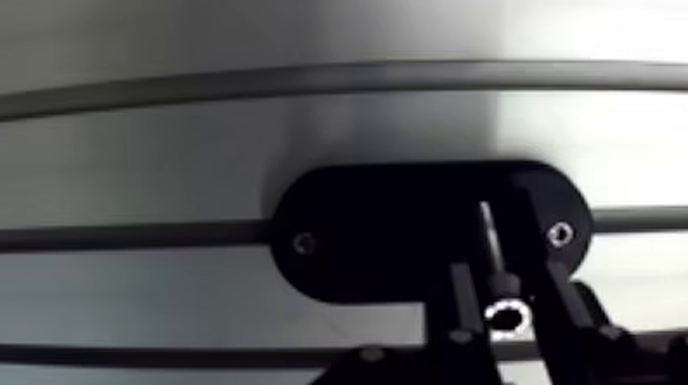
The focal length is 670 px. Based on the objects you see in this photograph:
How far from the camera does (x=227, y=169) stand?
8.52 inches

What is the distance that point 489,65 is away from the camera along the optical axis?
0.677 feet

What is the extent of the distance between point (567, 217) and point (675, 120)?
0.051m

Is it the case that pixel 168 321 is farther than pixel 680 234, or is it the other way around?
pixel 168 321

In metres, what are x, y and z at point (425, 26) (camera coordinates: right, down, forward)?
(0.024, -0.051, 0.198)

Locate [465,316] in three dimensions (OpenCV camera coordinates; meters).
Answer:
(0.027, 0.028, 0.147)

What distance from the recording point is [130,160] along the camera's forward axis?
0.217 meters

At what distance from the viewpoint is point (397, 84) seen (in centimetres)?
20.9

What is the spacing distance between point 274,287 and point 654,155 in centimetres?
13.8

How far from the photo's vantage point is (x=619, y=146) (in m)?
0.206

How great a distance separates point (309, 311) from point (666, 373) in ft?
0.453

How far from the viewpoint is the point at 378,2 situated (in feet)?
0.645

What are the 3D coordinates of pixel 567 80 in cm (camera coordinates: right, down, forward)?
(7.2, -3.7, 20.6)

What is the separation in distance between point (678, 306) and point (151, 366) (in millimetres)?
202

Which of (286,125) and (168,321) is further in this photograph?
(168,321)

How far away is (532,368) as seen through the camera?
23.6cm

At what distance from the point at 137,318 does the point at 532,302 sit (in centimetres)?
14.2

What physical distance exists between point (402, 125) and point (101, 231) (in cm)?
11.5

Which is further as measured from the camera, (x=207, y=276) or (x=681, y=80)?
(x=207, y=276)

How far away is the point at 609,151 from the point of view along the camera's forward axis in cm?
20.7

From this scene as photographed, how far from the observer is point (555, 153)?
0.208m
